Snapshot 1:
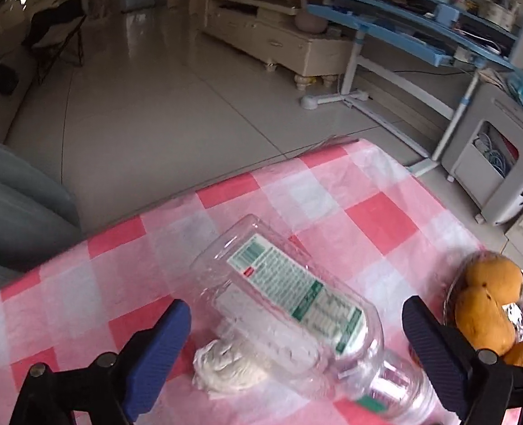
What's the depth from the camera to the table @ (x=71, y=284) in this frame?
Around 177 mm
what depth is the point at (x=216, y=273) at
Around 129 mm
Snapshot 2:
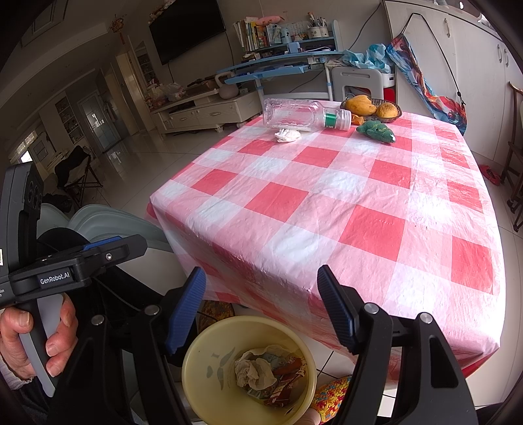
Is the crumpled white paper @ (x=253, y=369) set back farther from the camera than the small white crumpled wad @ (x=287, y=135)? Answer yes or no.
Yes
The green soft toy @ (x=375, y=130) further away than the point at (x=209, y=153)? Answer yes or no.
No
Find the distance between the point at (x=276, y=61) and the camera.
Around 933 mm
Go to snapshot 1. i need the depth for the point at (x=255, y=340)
Around 111 mm
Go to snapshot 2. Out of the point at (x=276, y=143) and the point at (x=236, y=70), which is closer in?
The point at (x=276, y=143)
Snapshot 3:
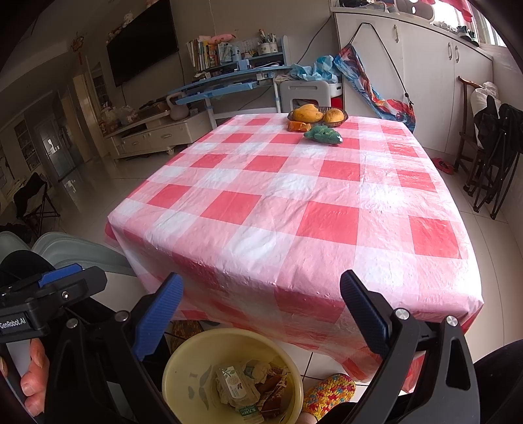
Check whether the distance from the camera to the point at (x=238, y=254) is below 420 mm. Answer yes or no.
Yes
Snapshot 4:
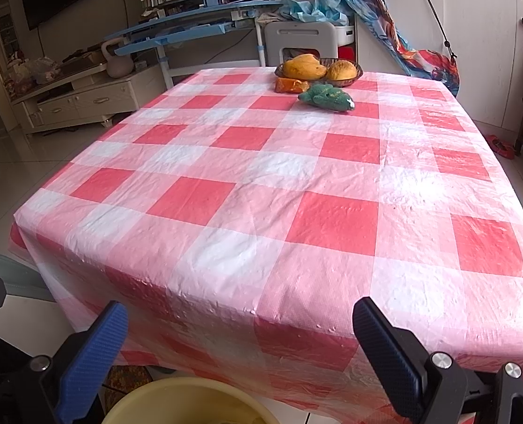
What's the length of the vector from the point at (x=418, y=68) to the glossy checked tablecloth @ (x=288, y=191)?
Around 1158 mm
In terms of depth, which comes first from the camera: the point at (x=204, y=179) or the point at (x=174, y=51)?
The point at (x=204, y=179)
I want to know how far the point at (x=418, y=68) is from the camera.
Around 975 mm
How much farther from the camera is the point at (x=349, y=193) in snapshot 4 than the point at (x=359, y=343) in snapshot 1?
94 mm
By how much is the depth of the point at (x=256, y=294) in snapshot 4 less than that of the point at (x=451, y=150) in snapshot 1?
739 mm
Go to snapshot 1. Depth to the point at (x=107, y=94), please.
Around 1350 mm
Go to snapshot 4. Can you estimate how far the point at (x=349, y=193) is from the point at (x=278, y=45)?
Around 1215 mm
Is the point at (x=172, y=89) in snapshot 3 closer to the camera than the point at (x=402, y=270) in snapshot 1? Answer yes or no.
No
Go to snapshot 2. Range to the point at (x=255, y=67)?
Around 1017 mm
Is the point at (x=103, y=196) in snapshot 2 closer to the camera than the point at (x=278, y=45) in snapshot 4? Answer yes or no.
No
